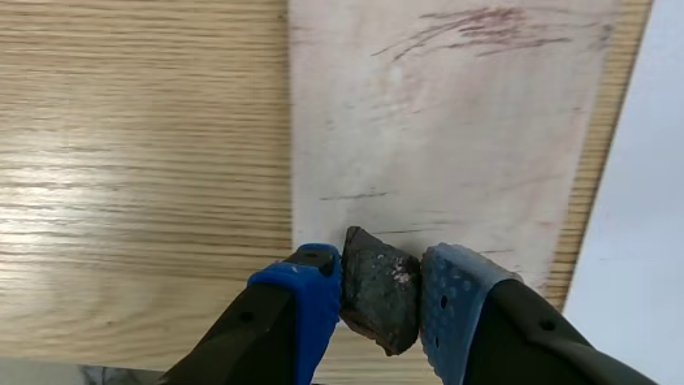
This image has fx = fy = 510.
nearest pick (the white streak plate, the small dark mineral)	white streak plate
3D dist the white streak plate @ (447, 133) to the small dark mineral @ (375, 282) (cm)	5.0
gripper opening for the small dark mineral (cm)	2.2
